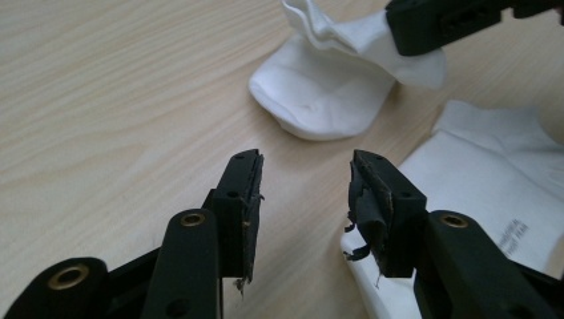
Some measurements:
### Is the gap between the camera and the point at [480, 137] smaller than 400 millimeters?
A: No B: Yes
B

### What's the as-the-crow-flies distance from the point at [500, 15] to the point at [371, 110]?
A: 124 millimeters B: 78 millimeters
B

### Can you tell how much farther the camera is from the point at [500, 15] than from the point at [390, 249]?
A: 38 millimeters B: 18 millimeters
A

